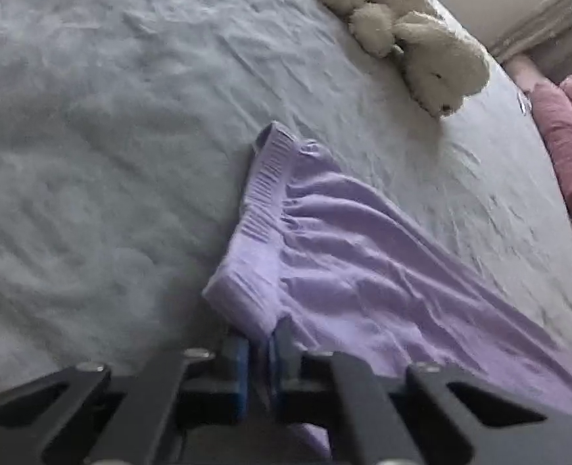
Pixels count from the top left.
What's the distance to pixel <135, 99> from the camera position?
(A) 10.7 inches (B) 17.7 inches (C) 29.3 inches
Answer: A
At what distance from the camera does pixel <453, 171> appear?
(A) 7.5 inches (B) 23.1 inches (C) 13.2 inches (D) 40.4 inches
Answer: B
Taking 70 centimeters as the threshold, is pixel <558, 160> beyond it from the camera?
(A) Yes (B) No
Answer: A
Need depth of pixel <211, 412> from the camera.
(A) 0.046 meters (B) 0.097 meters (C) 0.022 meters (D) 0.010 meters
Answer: B
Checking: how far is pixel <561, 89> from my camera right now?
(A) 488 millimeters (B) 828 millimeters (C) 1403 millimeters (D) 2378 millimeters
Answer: C
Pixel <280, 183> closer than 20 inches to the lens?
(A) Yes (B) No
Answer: A
